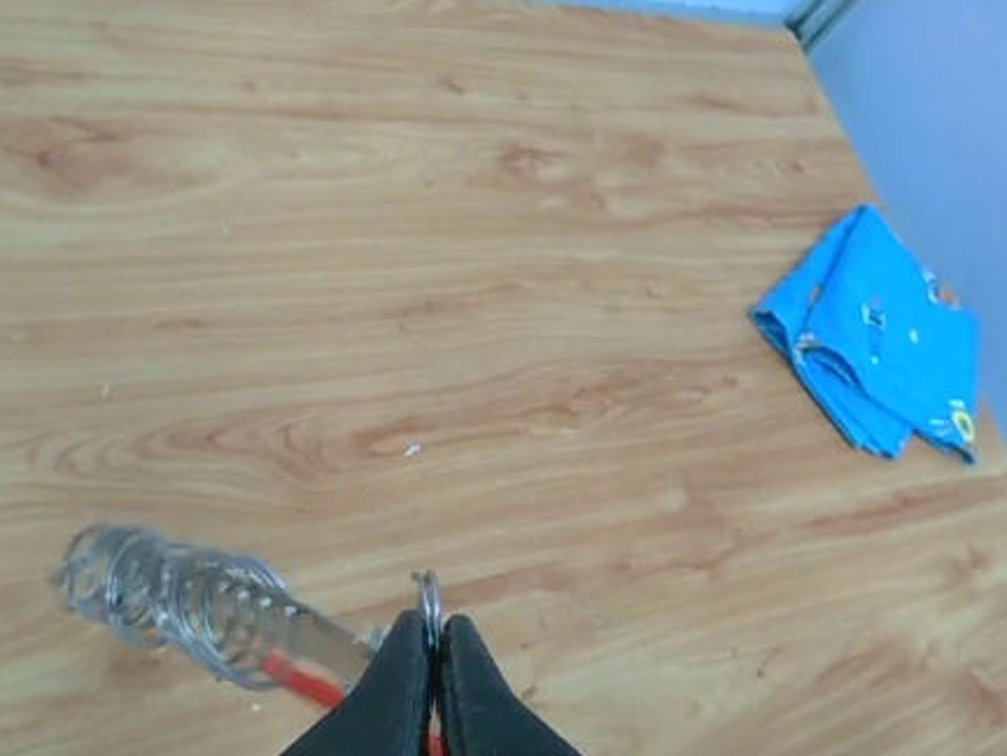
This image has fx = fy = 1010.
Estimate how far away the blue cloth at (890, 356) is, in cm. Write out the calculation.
Actual span ≈ 19.0 cm
Endpoints: (802, 261), (973, 444)
Span in pixels = √((973 − 802)² + (444 − 261)²) = 250 px
Depth = focal length × actual span / span in pixels = 1010 × 19.0 / 250 = 76.8 cm
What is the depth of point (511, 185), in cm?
67.9
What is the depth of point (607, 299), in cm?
67.6
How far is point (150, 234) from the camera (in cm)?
54.8
